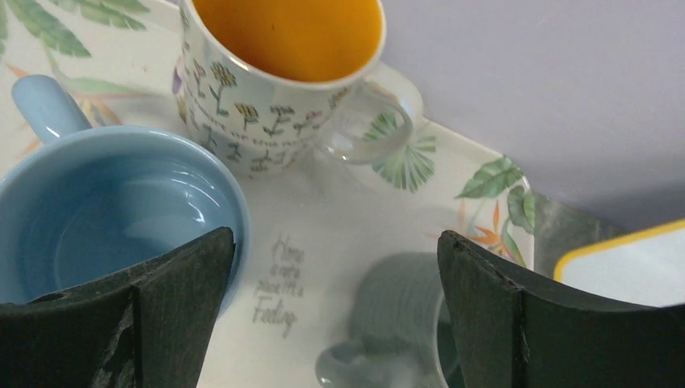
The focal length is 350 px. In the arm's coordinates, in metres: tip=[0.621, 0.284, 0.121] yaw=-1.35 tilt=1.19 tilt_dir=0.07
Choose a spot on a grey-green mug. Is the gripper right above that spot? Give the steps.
Grey-green mug: pixel (396, 315)
Spot straight below the gripper: (288, 258)
Gap right in the image: about 0.056 m
Gap up in the image: about -0.035 m
Image right, in the arm's axes = (cos(yaw), sin(yaw)) = (cos(-1.35), sin(-1.35)) = (0.219, -0.976)
Image up, in the arm's axes = (-sin(yaw), cos(yaw)) = (0.976, 0.219)
Move = gap right * image right + gap up * image up = 0.056 * (0.219, -0.976) + (-0.035) * (0.976, 0.219) = (-0.022, -0.062) m
Target = tip + move = (0.621, 0.284) + (-0.022, -0.062) = (0.599, 0.222) m
Distance to move = sqrt((-0.022)^2 + (-0.062)^2) = 0.066 m
Lined up (within 0.02 m)? 0.066 >= 0.02, so no
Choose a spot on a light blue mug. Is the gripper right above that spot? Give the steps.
Light blue mug: pixel (105, 210)
Spot straight below the gripper: (288, 258)
Gap right in the image: about -0.094 m
Gap up in the image: about 0.011 m
Image right, in the arm's axes = (cos(yaw), sin(yaw)) = (cos(-1.35), sin(-1.35)) = (0.219, -0.976)
Image up, in the arm's axes = (-sin(yaw), cos(yaw)) = (0.976, 0.219)
Move = gap right * image right + gap up * image up = -0.094 * (0.219, -0.976) + 0.011 * (0.976, 0.219) = (-0.010, 0.094) m
Target = tip + move = (0.621, 0.284) + (-0.010, 0.094) = (0.611, 0.378) m
Distance to move = sqrt((-0.010)^2 + 0.094^2) = 0.095 m
Lined up (within 0.02 m)? 0.095 >= 0.02, so no
